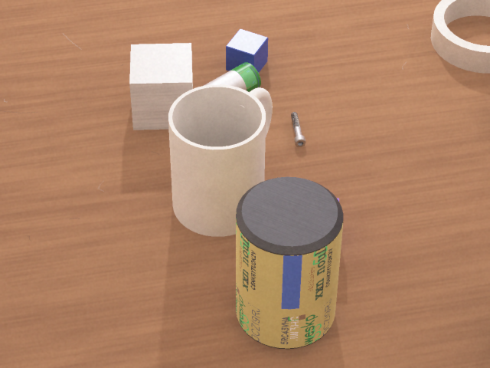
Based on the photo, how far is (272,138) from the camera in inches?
42.36

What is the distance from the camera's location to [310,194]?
0.874 m

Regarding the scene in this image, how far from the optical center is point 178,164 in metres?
0.960

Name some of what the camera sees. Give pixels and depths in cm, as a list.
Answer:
- can (287, 261): 84.5 cm
- mug (216, 169): 94.3 cm

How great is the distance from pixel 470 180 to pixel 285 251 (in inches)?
10.28

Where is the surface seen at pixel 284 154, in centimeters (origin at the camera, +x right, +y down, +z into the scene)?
(3.3, -2.5, 106.2)

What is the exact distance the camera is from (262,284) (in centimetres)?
86.8

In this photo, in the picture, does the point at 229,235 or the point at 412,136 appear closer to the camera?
the point at 229,235

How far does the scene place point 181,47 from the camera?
1080 millimetres

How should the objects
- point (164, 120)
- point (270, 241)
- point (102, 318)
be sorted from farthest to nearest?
1. point (164, 120)
2. point (102, 318)
3. point (270, 241)

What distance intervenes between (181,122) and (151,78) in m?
0.082

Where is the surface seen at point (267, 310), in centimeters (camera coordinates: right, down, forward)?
(1.6, 8.9, 88.6)

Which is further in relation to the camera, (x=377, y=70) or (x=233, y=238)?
(x=377, y=70)

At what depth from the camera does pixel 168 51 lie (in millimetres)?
1076

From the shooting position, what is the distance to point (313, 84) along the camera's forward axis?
3.694 feet

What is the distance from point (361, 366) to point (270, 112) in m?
0.231

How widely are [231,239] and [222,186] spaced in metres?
0.056

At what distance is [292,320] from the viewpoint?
889mm
